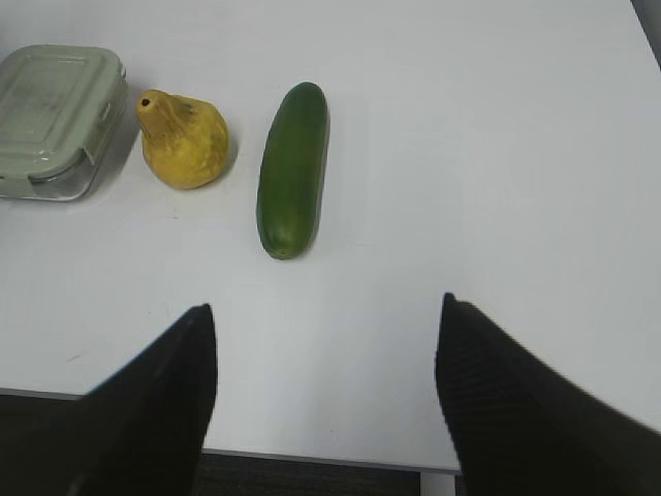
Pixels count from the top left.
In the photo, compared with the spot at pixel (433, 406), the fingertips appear higher.
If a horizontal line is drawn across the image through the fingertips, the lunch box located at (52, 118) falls above it.
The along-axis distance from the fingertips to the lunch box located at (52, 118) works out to 28.9 cm.
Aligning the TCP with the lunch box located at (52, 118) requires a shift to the left.
